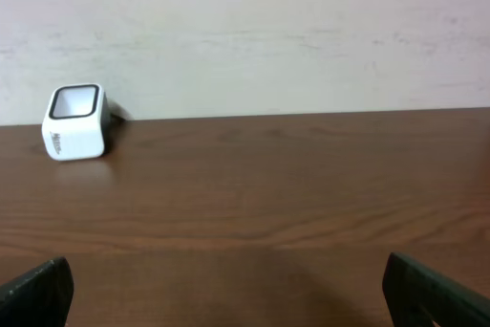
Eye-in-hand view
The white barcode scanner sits 17.7 in from the gripper's fingertips.
